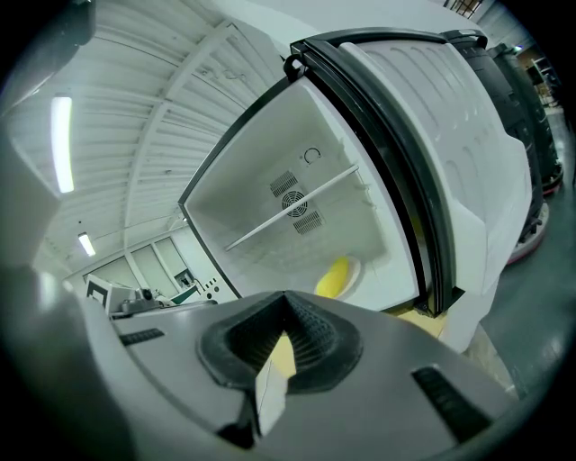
The spot at pixel (311, 266) and the spot at pixel (313, 291): which is further from the camera?
Answer:
The spot at pixel (311, 266).
Is it more than 35 inches from the camera to the spot at pixel (301, 256)?
Answer:
No.
Find the depth of the spot at pixel (371, 182). Answer in inches. No need to be exact.
Answer:
7 inches.
